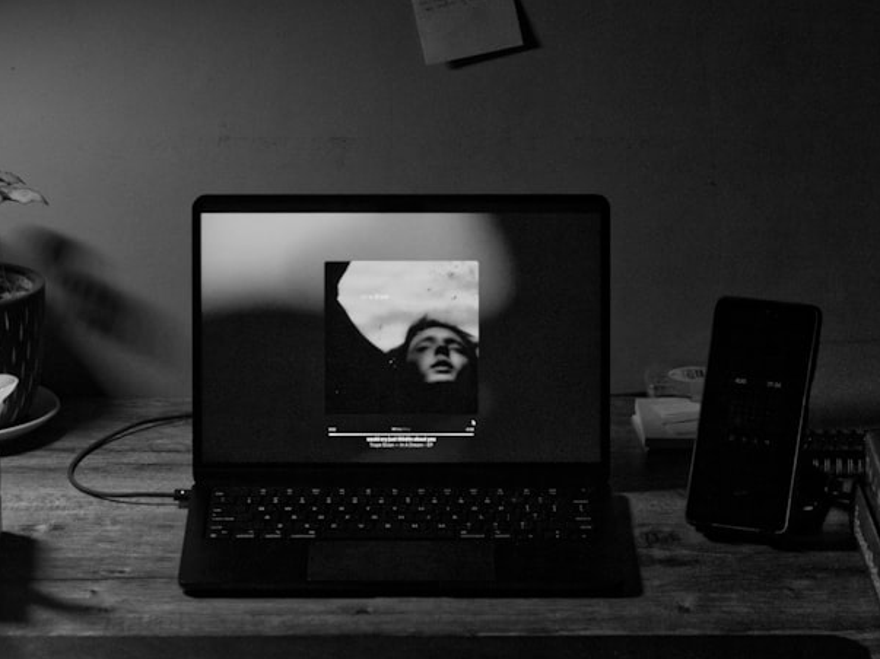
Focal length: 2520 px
<question>Measure longest side of the laptop keyboard.
[a] 0.03 m
[b] 0.13 m
[c] 0.06 m
[d] 0.28 m</question>
<answer>d</answer>
<question>Please estimate how far the laptop keyboard at (404, 512) lies from the laptop at (403, 400).
[a] 0.05 m
[b] 0.10 m</question>
<answer>b</answer>
<question>Grasp planning: width of the laptop?
[a] 0.30 m
[b] 0.15 m</question>
<answer>a</answer>
